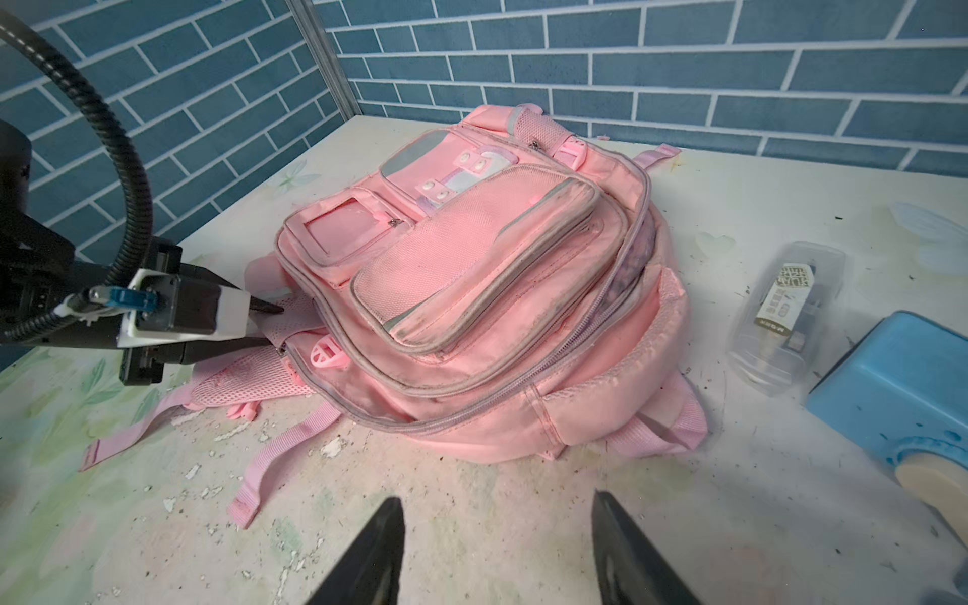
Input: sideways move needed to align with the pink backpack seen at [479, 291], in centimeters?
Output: left: 0.6
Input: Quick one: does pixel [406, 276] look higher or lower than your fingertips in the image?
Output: higher
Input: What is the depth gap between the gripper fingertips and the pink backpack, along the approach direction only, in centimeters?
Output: 15.2
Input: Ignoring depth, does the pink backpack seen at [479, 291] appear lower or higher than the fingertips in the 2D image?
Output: higher
